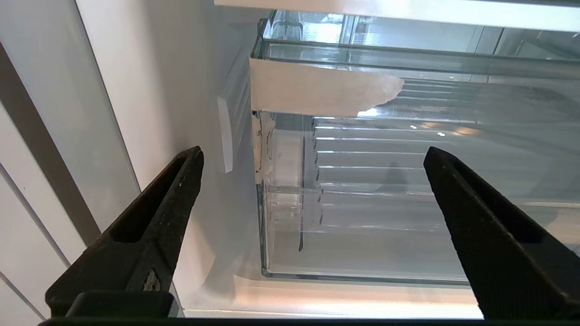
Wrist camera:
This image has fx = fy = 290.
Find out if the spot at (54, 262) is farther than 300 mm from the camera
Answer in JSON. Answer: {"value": false}
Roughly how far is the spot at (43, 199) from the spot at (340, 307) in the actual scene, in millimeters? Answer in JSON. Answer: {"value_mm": 184}
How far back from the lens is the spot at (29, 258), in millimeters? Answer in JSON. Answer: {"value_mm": 187}
